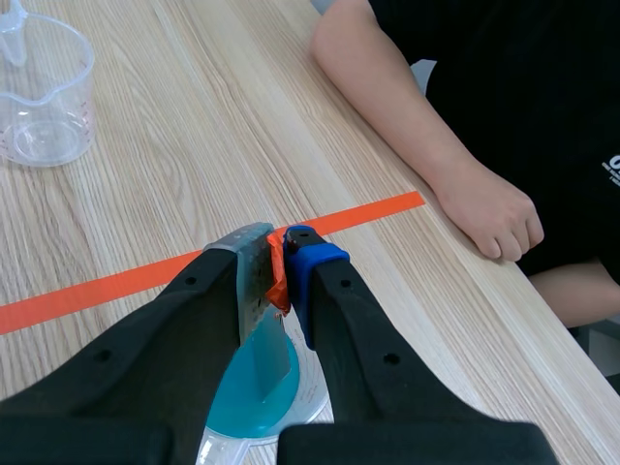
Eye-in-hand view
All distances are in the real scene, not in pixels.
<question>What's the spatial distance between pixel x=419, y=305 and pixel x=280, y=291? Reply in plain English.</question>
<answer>About 10.4 inches, straight-line.</answer>
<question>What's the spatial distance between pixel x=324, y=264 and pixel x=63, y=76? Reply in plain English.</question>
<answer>About 12.8 inches, straight-line.</answer>
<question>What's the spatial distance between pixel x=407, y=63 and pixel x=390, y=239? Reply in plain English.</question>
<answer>About 9.1 inches, straight-line.</answer>
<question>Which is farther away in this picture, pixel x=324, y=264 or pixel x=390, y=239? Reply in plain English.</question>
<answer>Pixel x=390, y=239 is the farther one.</answer>
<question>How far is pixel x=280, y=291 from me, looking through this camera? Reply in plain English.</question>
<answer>Looks like 4.6 inches.</answer>
